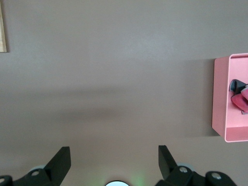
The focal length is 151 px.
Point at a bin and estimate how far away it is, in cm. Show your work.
Pixel: (219, 97)
Edge pixels: (229, 56), (229, 142)
Size in pixels = 142 - 56 = 86 px
Physical size ≈ 31.5 cm
Depth = focal length * physical size / size in pixels = 151 * 31.5 / 86 = 55.3 cm
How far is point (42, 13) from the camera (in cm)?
56.8
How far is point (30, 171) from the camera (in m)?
0.105
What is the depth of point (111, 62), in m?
0.601
